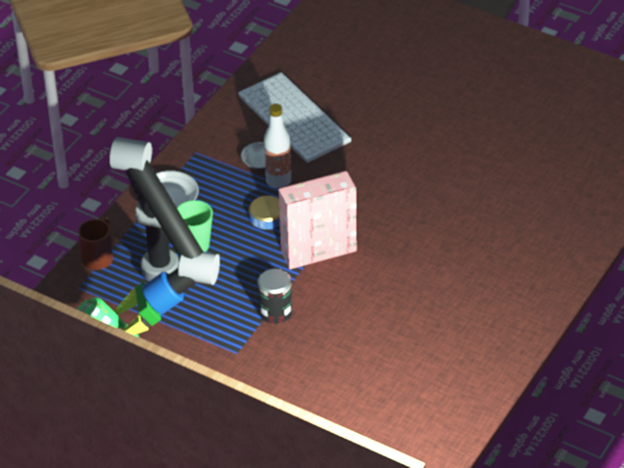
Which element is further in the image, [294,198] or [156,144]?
[156,144]

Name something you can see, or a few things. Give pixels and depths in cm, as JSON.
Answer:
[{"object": "box", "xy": [318, 219], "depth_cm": 508.7}, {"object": "mug", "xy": [96, 244], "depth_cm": 511.8}]

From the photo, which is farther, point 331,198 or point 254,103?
point 254,103

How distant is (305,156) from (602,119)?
2.423 feet

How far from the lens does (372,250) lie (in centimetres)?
520.6

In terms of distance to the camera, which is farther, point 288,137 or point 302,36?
point 302,36

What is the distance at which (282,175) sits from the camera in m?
5.327

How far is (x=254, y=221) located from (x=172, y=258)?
9.06 inches

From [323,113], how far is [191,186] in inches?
16.01

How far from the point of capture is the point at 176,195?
533.9 cm

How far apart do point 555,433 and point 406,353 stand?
0.802 metres

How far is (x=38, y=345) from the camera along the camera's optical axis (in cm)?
486.5

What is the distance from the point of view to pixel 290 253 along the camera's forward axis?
16.827ft

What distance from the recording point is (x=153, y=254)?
510.0 cm

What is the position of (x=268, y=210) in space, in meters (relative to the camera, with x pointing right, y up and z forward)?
(-0.101, 0.056, 5.254)

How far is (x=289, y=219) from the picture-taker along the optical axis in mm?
5054

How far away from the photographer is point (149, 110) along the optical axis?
651.4cm

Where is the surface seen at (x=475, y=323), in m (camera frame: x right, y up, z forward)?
(0.366, -0.200, 5.038)
